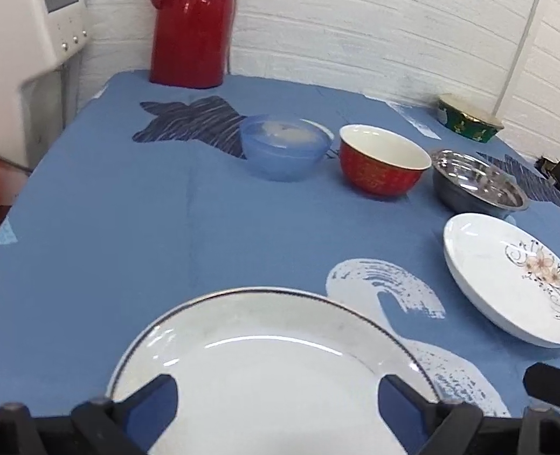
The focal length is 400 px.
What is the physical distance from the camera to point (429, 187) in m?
0.502

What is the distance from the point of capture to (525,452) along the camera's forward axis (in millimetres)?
62

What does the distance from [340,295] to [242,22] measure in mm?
631

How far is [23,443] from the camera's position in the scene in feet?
0.210

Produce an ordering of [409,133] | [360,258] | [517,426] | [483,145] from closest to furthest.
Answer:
[517,426]
[360,258]
[409,133]
[483,145]

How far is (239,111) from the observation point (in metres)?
0.590

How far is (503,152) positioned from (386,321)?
2.233 ft

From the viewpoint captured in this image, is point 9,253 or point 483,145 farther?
point 483,145

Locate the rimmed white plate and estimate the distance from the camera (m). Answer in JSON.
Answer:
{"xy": [278, 384], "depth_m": 0.215}

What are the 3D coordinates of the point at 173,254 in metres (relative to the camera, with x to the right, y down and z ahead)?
(-0.083, 0.020, 0.306)

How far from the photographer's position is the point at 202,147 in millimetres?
467

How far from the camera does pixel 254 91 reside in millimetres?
698

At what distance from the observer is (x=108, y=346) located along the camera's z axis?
0.226 meters

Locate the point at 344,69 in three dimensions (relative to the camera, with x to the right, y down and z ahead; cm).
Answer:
(13.3, -34.1, 81.0)

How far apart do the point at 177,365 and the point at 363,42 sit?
0.773 metres

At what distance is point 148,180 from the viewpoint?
0.387 m

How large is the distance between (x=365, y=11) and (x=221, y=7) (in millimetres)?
305
